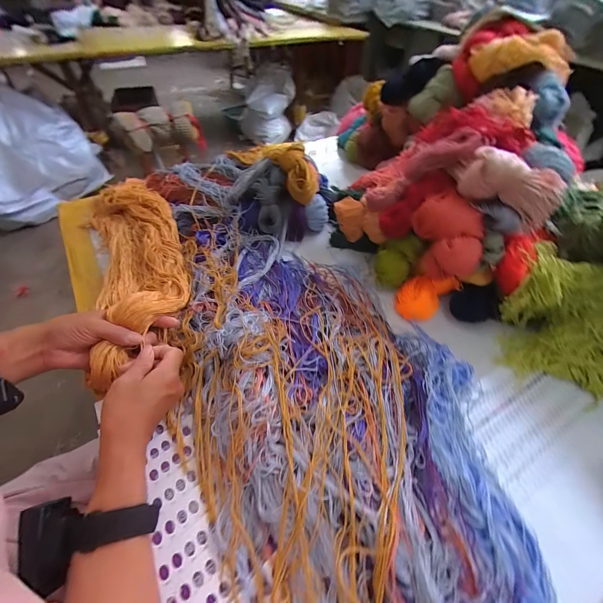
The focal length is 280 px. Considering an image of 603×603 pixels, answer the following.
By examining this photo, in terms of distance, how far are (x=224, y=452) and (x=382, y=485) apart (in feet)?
0.59

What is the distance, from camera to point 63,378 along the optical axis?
3.477 feet

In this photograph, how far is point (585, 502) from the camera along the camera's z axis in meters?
0.32

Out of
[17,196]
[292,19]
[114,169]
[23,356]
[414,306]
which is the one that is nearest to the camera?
[23,356]

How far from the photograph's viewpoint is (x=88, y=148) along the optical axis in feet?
5.83

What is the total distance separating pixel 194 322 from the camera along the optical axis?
0.44 metres

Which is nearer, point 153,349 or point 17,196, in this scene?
point 153,349

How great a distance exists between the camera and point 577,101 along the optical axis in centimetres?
156.3

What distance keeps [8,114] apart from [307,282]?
2310mm

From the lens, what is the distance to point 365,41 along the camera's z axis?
1865 millimetres

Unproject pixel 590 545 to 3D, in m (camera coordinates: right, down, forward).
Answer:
(0.303, 0.256, 0.293)

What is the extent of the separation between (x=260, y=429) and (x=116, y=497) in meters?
0.14

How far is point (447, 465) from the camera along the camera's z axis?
1.080 feet

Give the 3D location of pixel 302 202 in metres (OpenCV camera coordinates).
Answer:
(0.002, -0.185, 0.521)

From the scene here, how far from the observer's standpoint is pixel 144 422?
0.29 meters

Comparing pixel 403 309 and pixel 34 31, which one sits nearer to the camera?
pixel 403 309

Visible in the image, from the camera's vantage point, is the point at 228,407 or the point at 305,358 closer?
the point at 228,407

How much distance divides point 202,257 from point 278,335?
0.22 metres

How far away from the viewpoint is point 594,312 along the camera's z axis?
391 millimetres

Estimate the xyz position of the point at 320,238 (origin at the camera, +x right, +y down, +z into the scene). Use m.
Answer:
(0.041, -0.135, 0.594)

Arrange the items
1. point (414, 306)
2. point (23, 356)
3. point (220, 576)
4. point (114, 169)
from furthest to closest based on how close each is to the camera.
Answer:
point (114, 169)
point (414, 306)
point (23, 356)
point (220, 576)

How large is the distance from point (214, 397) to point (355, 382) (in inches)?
7.32

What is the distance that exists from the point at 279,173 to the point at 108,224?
1.215ft
